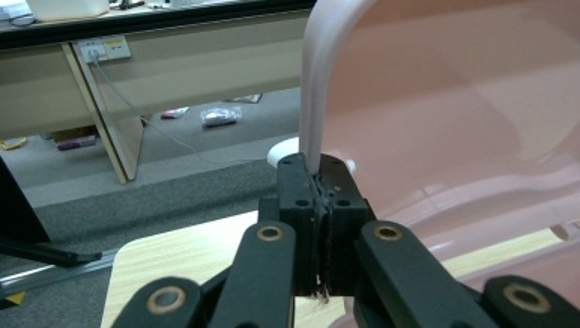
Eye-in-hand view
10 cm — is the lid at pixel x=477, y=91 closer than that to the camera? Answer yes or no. no
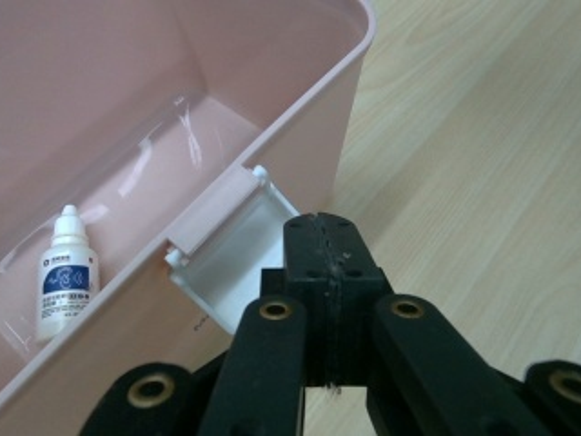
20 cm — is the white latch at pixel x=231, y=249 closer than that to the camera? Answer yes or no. yes
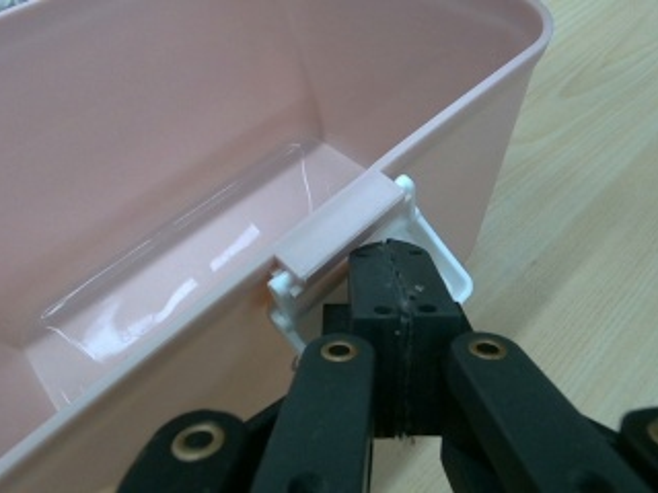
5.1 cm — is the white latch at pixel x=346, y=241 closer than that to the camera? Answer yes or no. no
